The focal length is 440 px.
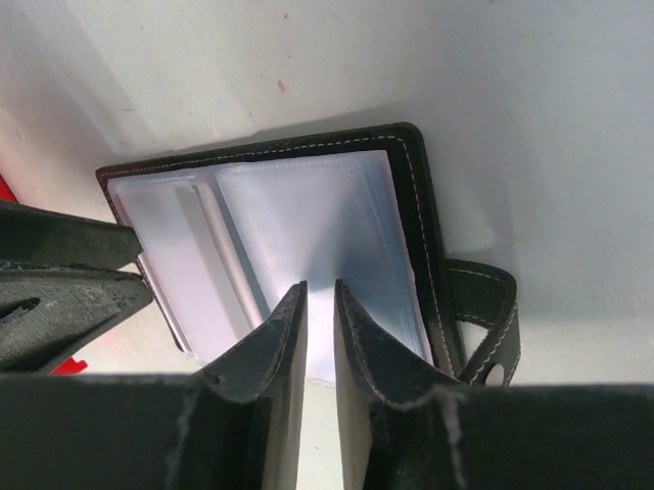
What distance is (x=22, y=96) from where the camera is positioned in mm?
207

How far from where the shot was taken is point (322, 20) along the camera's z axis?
11.3 cm

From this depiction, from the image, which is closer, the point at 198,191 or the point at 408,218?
the point at 408,218

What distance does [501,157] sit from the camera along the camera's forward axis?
0.106m

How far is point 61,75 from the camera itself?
0.182 meters

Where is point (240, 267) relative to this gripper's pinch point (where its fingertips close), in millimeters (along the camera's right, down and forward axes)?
(-31, -8, 20)

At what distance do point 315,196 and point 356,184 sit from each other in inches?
0.61

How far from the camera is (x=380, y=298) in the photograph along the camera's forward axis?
141 mm

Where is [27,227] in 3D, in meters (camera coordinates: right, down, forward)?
(-0.118, -0.007, 0.170)

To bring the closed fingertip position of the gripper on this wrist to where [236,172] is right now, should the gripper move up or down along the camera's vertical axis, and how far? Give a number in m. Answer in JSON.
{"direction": "up", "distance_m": 0.041}

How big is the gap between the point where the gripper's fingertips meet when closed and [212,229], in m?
0.052

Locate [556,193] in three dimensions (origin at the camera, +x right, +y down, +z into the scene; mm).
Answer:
(54, -12, 104)

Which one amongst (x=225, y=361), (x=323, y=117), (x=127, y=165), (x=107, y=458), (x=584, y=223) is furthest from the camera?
(x=127, y=165)

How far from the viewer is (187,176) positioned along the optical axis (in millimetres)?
163

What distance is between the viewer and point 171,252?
193mm

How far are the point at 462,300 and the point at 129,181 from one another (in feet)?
0.470

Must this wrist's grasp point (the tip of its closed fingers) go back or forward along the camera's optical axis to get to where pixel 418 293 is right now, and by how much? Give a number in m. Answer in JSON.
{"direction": "back", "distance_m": 0.018}

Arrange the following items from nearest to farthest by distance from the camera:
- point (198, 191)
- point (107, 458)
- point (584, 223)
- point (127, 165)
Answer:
point (107, 458) → point (584, 223) → point (198, 191) → point (127, 165)

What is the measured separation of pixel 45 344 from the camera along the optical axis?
0.152 m

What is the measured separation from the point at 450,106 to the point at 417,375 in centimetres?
6.5

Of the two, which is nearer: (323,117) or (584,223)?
(584,223)

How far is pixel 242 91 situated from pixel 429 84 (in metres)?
0.060

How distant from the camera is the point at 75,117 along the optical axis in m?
0.193

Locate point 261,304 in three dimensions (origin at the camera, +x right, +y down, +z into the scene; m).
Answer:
(-0.026, 0.024, 0.175)

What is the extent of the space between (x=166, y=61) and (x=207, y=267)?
0.264ft

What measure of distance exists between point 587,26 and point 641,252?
0.169 ft

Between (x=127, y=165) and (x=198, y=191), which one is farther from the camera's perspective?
(x=127, y=165)
